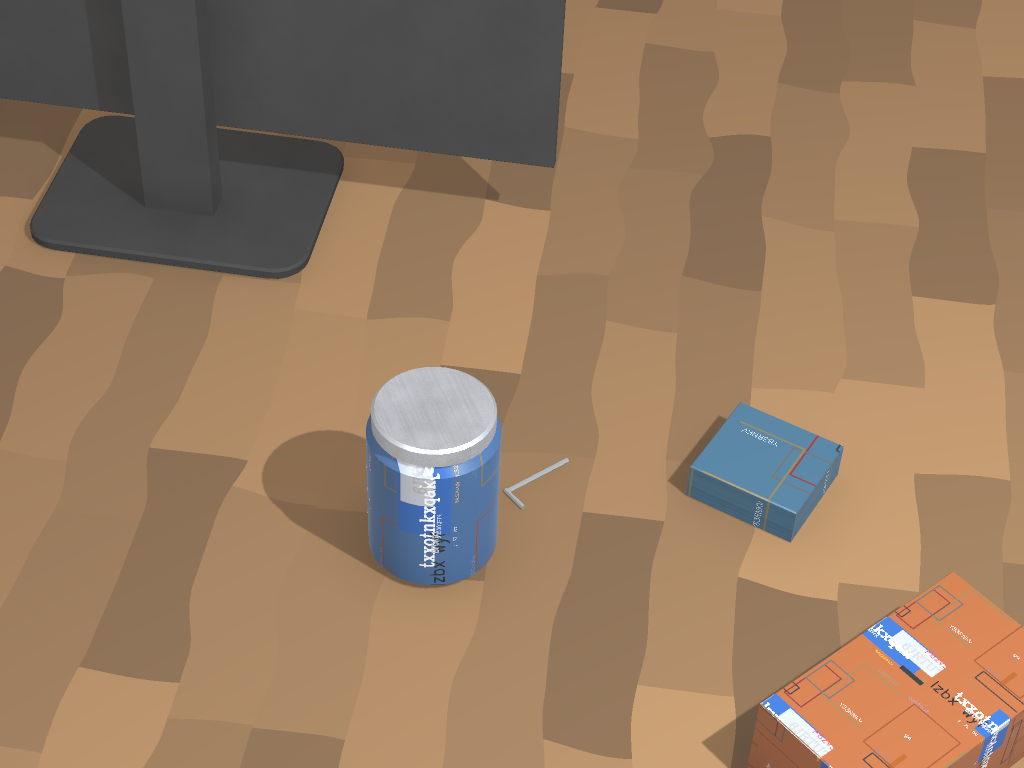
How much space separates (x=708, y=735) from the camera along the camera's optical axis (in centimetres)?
118.6

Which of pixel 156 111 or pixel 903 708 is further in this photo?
pixel 156 111

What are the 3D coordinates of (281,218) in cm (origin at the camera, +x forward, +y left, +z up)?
(152.1, 18.0, 12.9)

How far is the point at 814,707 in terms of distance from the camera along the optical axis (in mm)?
1124

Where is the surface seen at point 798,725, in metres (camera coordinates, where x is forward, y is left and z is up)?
(1.114, -0.164, -0.195)

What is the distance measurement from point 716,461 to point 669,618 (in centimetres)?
12.3

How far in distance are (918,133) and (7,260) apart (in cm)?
75.6

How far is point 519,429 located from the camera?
1374mm

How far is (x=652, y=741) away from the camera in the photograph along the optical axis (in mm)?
1182

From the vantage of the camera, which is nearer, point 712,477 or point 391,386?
point 391,386

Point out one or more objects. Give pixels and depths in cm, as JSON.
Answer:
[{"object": "monitor", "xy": [266, 83], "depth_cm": 145.8}, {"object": "jar", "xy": [433, 475], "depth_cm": 119.1}]

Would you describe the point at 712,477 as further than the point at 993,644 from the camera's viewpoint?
Yes

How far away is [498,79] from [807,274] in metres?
0.29

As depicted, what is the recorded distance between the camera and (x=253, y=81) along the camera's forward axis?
1.46m

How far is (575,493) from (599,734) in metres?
0.20

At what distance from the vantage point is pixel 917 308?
1.49m

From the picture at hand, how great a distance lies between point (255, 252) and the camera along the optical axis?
1490mm

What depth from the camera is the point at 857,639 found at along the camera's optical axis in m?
1.16
